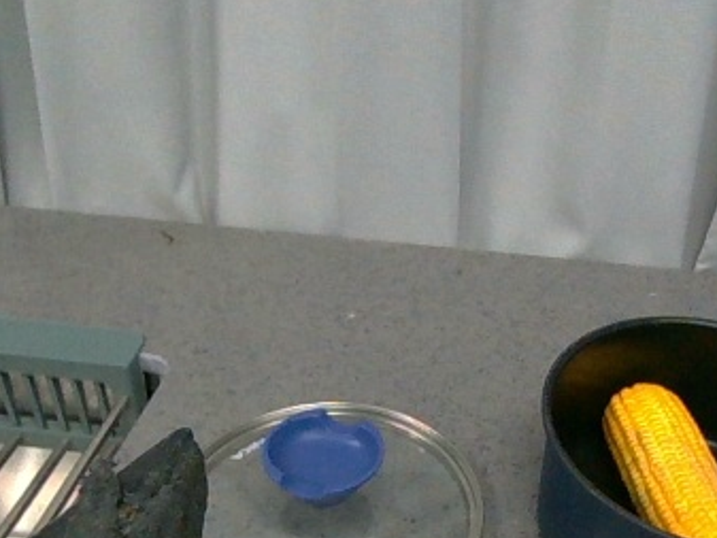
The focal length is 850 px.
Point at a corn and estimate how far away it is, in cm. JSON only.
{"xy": [675, 479], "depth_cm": 41.7}
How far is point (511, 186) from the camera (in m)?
0.689
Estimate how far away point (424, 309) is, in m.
0.640
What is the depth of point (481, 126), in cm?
66.6
